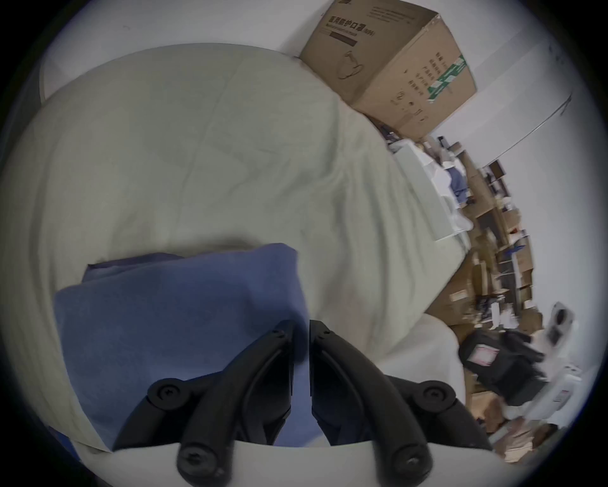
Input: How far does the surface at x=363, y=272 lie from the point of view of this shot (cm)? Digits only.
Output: 22.4
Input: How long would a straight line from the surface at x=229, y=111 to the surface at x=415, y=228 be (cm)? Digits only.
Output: 42.3
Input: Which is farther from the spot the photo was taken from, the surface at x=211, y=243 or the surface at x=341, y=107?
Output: surface at x=341, y=107
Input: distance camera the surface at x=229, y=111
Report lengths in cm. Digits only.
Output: 23.0
